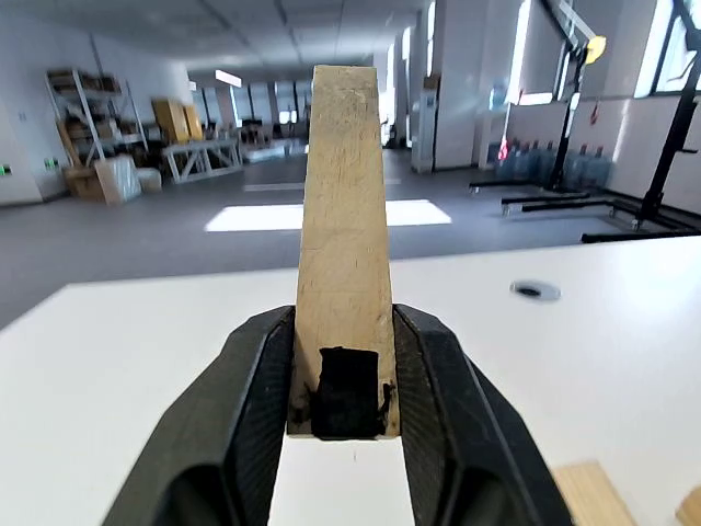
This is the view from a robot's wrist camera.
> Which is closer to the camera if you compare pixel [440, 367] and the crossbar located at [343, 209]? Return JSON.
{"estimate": "pixel [440, 367]"}
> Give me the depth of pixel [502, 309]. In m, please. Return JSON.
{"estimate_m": 0.393}
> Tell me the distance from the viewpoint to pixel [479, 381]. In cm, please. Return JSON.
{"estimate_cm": 6.2}
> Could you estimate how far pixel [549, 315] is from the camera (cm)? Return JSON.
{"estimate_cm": 37.7}
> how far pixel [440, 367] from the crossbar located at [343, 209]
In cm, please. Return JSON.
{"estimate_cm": 6.6}
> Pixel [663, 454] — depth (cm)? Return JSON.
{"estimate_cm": 21.9}
